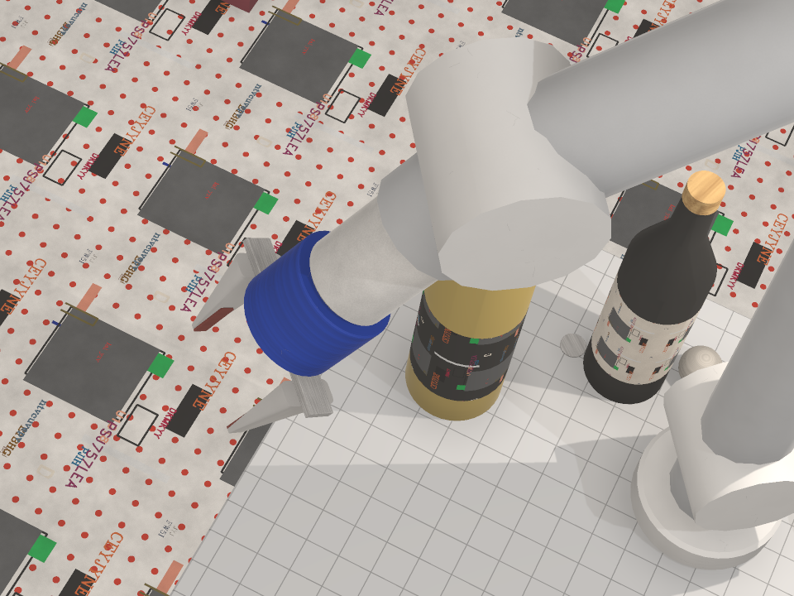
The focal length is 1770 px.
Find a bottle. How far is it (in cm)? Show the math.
Location: (656, 297)
Endpoints: (620, 266), (701, 306)
Size in pixels = √((701 − 620)² + (306 − 266)²) = 90 px
Actual size ≈ 7.4 cm
Depth = focal length × actual size / size in pixels = 1770 × 7.4 / 90 = 145.5 cm
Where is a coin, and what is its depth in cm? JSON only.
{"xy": [572, 345], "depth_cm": 161.4}
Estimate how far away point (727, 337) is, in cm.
163.7
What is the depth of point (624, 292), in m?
1.463
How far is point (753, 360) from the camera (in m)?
1.287
